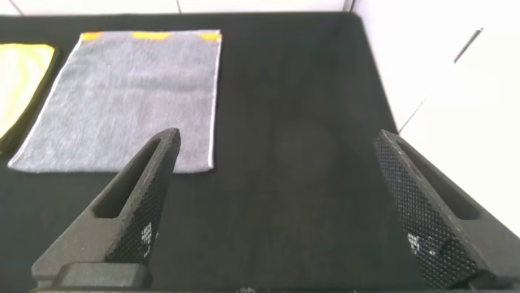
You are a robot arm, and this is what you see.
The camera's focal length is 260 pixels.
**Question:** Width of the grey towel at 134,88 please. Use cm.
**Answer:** ~32.5 cm

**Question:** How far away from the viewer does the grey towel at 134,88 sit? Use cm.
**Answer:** ~50.5 cm

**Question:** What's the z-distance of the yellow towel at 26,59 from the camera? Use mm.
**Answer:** ~561 mm

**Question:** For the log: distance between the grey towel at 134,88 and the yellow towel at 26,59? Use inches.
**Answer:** ~10.9 in

